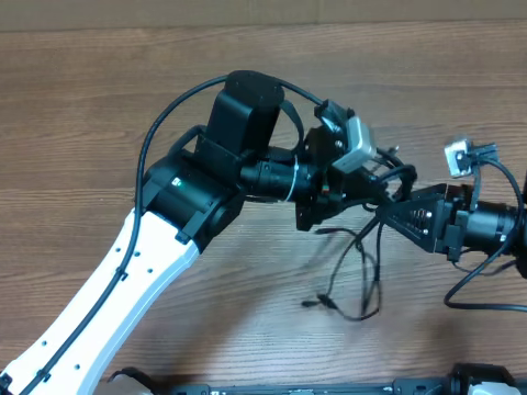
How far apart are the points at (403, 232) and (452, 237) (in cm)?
5.6
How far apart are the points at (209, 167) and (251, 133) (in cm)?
5.5
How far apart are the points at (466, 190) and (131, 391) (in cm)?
48.4
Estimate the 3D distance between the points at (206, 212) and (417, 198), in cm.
30.2
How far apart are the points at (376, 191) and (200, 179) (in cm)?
20.4
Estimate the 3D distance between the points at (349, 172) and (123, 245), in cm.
24.0
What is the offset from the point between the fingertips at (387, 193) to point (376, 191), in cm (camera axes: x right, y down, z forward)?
-1.6, -0.2, -1.8
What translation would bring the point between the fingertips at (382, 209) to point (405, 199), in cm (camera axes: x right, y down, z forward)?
2.9, -1.2, -0.1
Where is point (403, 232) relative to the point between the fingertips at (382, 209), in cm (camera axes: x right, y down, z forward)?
2.0, 2.7, -2.4
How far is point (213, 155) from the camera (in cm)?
47.4
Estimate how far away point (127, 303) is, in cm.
41.2
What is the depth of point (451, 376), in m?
0.705
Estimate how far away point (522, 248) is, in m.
0.510
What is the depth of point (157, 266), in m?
0.423
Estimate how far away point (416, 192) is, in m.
0.624
